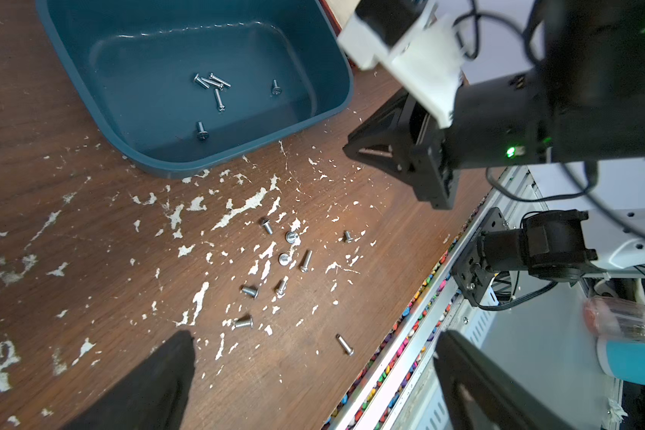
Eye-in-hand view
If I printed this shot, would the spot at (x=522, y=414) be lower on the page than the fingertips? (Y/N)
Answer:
Y
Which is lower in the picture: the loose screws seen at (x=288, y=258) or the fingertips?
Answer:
The fingertips
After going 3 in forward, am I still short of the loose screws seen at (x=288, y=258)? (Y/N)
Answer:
Y
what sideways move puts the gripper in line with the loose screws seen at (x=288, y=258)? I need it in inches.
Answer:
Left: 1.0 in
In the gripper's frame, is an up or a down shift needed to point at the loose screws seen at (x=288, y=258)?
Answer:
Down
